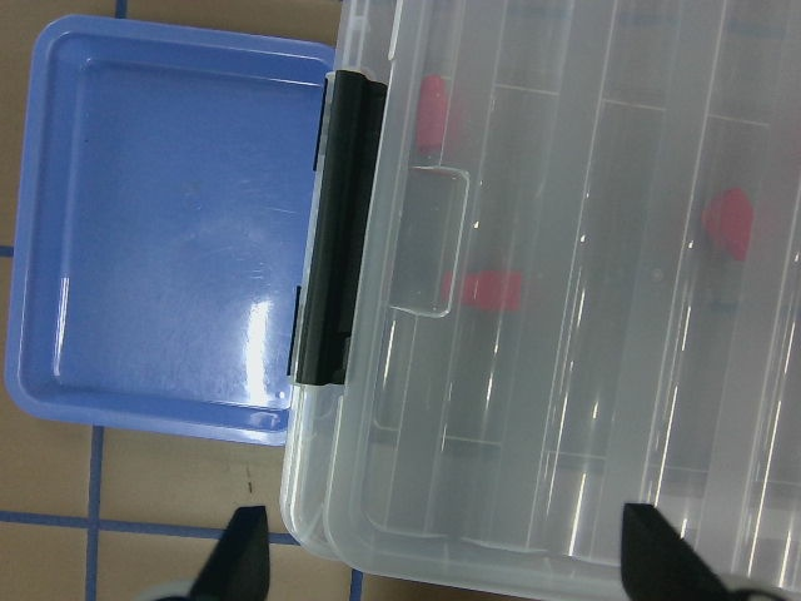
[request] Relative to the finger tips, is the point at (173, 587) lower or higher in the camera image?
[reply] The point at (173, 587) is lower in the camera image.
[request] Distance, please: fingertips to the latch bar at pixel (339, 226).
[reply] 20.1 cm, roughly.
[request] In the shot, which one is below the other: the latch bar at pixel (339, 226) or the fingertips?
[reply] The fingertips appear below the latch bar at pixel (339, 226) in the shot.
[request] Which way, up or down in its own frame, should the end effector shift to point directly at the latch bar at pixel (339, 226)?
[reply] The gripper should go up.
